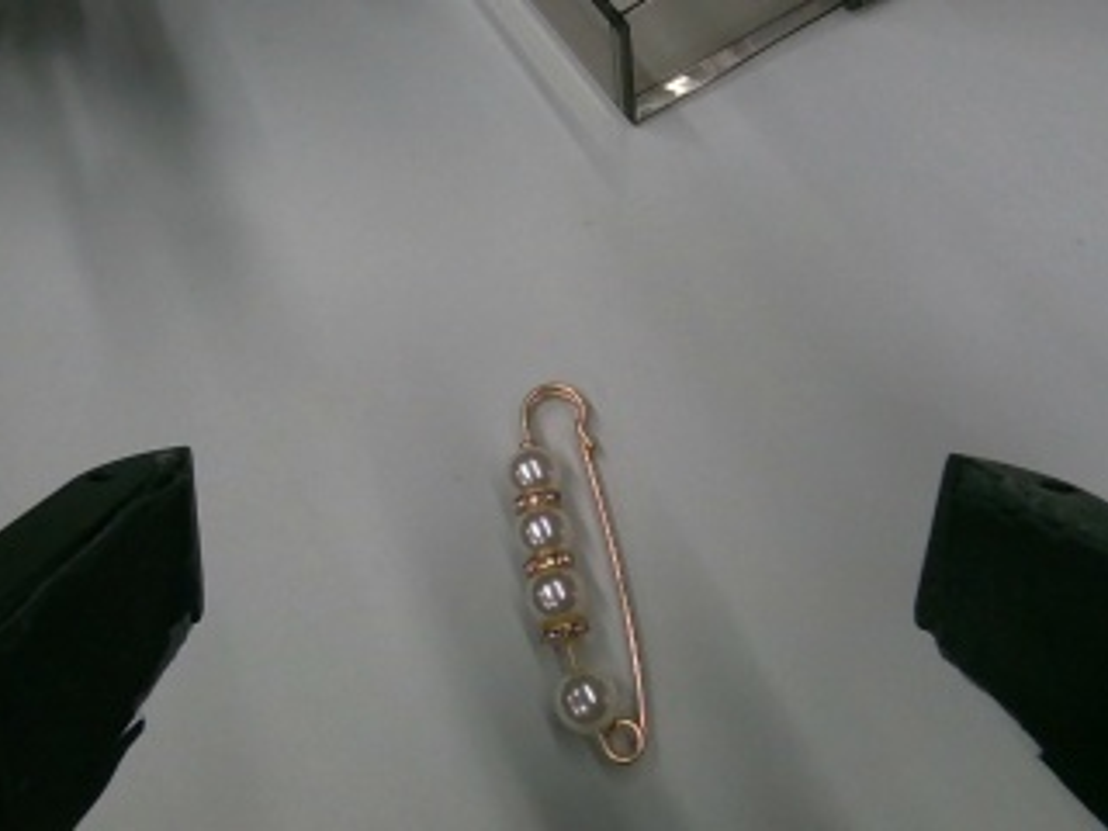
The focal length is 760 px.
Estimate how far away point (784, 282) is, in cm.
16.6
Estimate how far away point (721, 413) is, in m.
0.16
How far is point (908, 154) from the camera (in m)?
0.17
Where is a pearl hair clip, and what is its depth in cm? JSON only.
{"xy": [586, 701], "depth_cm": 13.6}
